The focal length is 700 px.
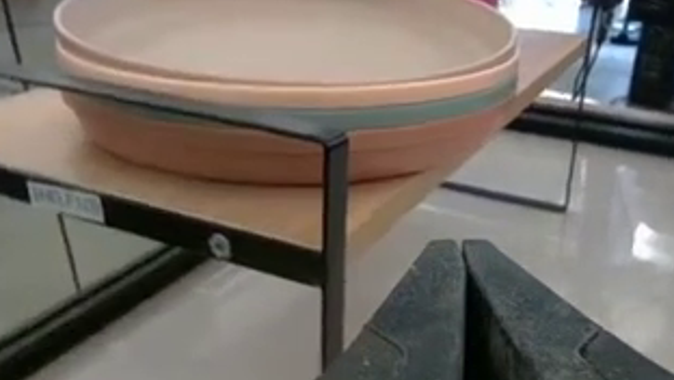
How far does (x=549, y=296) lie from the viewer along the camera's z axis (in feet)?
0.270

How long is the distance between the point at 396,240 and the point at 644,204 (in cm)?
23.2

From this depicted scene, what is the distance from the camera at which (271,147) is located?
219mm

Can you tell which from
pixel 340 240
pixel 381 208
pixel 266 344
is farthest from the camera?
pixel 266 344

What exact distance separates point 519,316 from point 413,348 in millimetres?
14

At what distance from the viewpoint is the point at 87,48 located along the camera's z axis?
0.242 meters

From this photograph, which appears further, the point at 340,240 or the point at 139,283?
the point at 139,283

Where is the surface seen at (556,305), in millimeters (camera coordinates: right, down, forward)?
(26, 13, 80)

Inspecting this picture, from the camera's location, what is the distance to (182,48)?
306 mm

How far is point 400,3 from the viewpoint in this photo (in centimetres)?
33.2

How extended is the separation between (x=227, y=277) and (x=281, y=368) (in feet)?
0.353

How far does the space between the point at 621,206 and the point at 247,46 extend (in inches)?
15.57

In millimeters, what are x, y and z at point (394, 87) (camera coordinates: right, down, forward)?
(19, -34, 229)

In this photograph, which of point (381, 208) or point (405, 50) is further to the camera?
point (405, 50)

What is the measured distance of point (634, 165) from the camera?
0.674 meters

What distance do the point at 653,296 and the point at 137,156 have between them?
35.4cm

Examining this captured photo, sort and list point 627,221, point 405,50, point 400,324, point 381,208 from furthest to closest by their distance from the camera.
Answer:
point 627,221 → point 405,50 → point 381,208 → point 400,324

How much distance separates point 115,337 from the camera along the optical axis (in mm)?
408

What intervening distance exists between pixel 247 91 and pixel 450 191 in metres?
0.410

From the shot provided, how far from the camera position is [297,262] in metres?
0.197

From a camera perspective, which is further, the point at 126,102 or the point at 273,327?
the point at 273,327

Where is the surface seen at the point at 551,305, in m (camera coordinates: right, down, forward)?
(0.025, 0.013, 0.080)

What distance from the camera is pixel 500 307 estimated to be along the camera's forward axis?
3.15 inches
